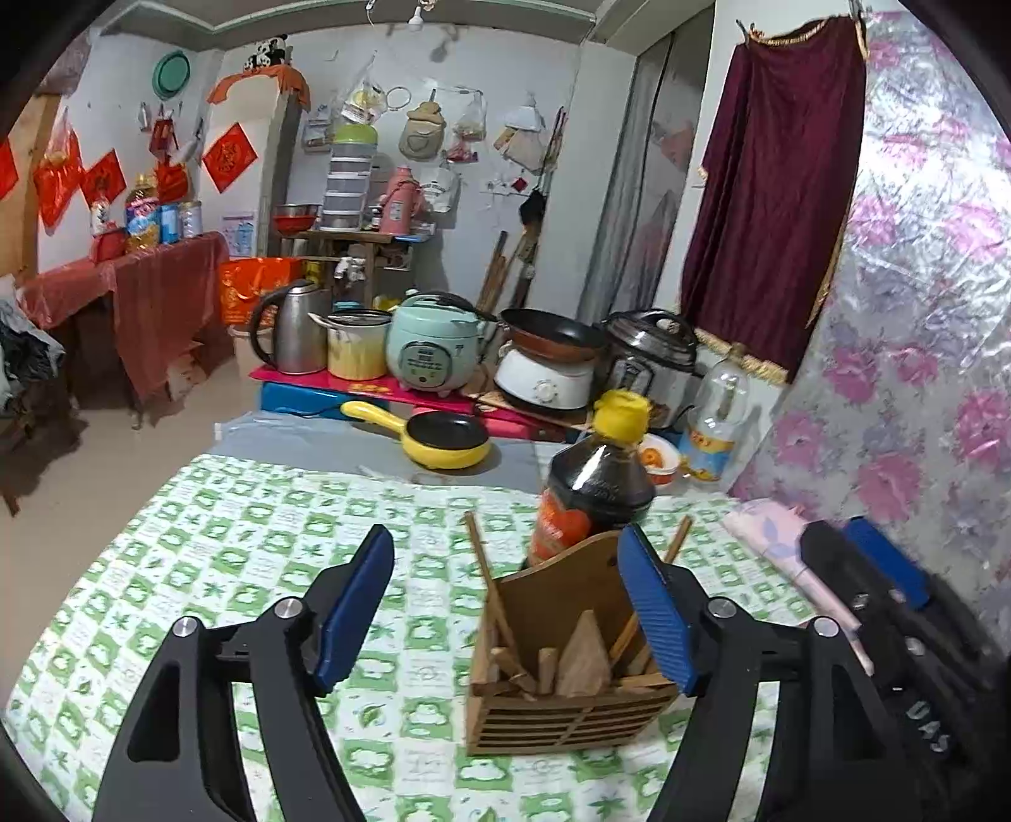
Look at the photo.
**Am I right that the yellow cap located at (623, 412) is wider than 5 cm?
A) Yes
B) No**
B

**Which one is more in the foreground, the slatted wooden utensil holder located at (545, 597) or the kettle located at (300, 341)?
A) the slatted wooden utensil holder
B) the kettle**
A

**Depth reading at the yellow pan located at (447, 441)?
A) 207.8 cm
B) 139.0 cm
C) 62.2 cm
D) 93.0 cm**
C

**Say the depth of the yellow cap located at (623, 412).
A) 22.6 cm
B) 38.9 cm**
A

